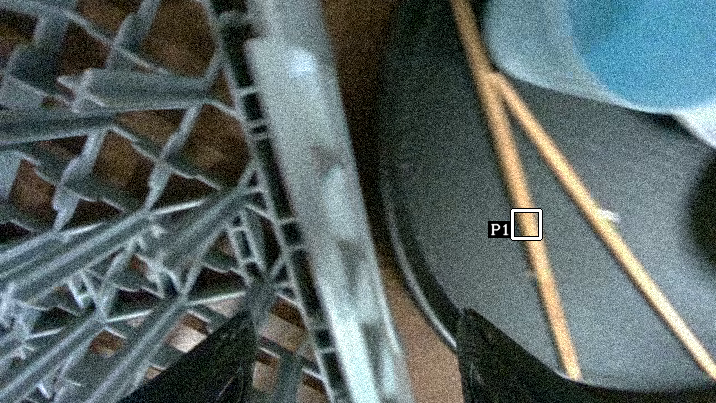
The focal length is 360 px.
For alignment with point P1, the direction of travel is right.
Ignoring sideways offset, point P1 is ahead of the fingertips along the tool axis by 0.107 meters.
